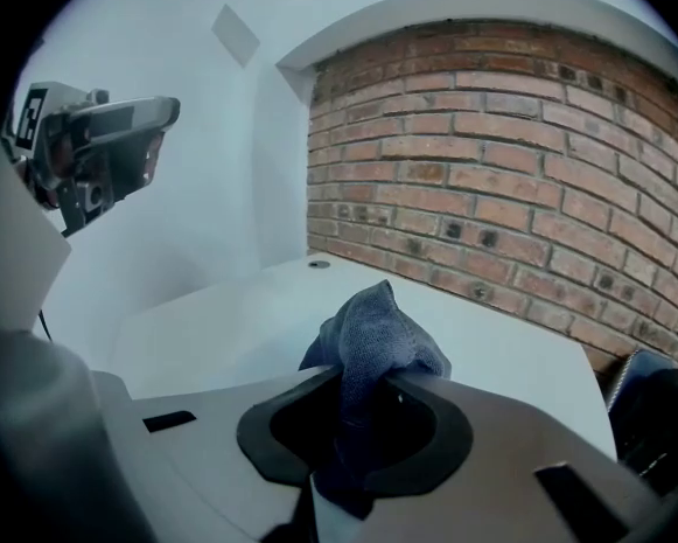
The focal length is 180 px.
Relative to the camera, the surface at 278,404 sits at a depth of 6 centimetres.
Out of the surface at 417,340 and the surface at 273,296, the one further from the camera is the surface at 273,296.
Seen from the camera, the surface at 243,155 lies at a depth of 46 centimetres.
The segment joining the surface at 496,169 and the surface at 278,404 has a length of 46 centimetres.
The estimated depth of the surface at 218,280 from the camera is 51 centimetres.
The surface at 254,349 lies at roughly 23 centimetres from the camera.
